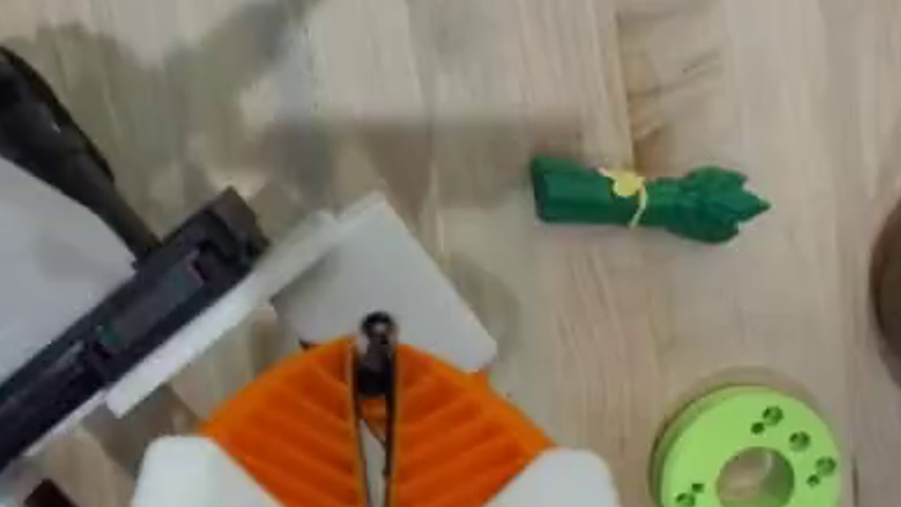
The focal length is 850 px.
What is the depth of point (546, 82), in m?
0.388
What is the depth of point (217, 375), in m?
0.411
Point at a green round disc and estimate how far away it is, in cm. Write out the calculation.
Pixel: (748, 461)
Edges: (653, 475), (841, 475)
Apparent size = 841 - 653 = 188 px
Physical size: about 8.9 cm
Depth = focal length * physical size / apparent size = 850 * 8.9 / 188 = 40.2 cm
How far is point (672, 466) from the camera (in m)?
0.404
